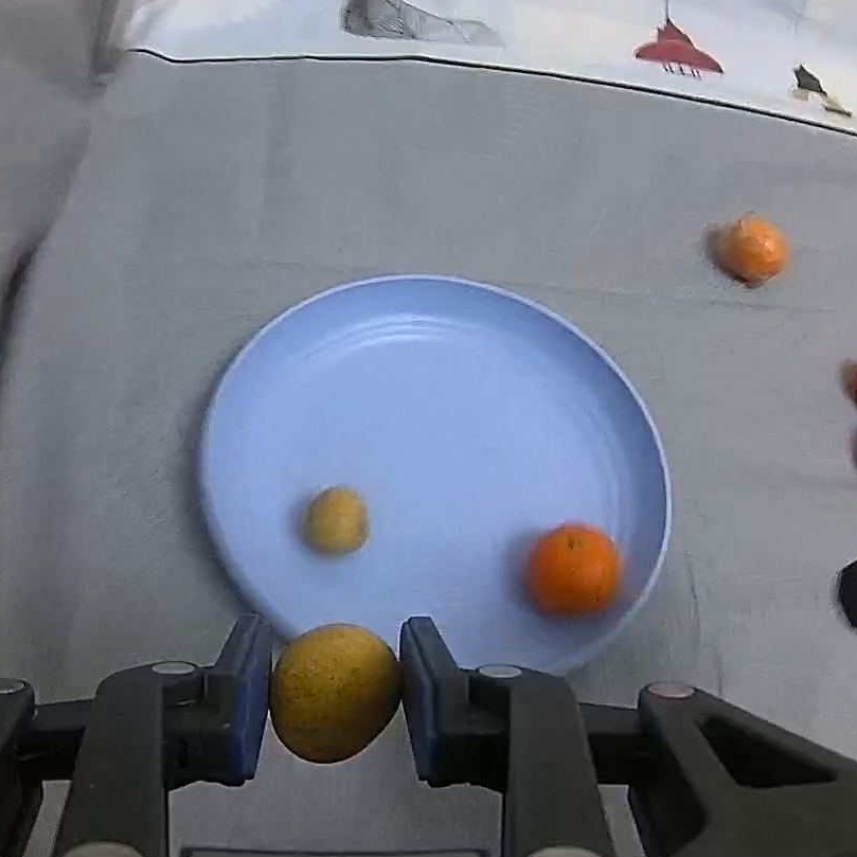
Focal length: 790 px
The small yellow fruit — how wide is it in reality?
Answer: Around 2.6 cm, I'd say.
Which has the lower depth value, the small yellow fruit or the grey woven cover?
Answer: Looks like the small yellow fruit.
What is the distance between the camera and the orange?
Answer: I'd say 29.4 cm.
